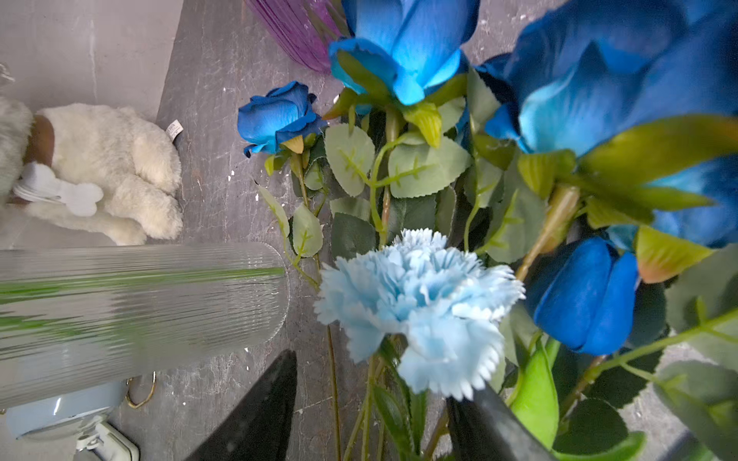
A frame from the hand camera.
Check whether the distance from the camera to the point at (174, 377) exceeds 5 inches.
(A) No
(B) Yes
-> B
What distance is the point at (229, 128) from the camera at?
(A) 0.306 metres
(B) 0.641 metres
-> A
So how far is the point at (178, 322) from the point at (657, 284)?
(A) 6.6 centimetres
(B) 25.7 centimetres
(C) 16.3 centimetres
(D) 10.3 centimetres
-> B
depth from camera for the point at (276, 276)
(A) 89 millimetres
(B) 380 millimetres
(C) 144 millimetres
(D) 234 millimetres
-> D
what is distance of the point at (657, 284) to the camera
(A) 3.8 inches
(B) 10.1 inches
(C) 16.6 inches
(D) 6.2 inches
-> A
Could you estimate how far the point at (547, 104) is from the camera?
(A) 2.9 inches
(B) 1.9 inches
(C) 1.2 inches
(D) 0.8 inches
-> A
